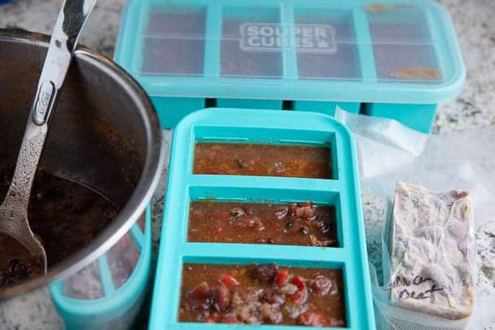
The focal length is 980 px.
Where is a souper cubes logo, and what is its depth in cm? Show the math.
Pixel: (288, 37)
Endpoints: (241, 35), (334, 39)
Apparent span = √((334 − 241)² + (39 − 35)²) = 93 px
Real span ≈ 8.2 cm
Depth = focal length × real span ÷ apparent span = 980 × 8.2 ÷ 93 = 86.4 cm
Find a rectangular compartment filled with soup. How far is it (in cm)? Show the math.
Pixel: (261, 295)
Endpoints: (181, 292), (344, 299)
Apparent span = √((344 − 181)² + (299 − 292)²) = 163 px
Real span ≈ 10.8 cm
Depth = focal length × real span ÷ apparent span = 980 × 10.8 ÷ 163 = 64.9 cm
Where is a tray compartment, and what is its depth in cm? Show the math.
Pixel: (247, 265)
Endpoints: (179, 269), (345, 281)
Apparent span = √((345 − 179)² + (281 − 269)²) = 166 px
Real span ≈ 11.3 cm
Depth = focal length × real span ÷ apparent span = 980 × 11.3 ÷ 166 = 66.7 cm
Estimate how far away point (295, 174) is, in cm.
73.0
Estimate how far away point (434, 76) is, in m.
0.825
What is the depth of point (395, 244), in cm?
69.7
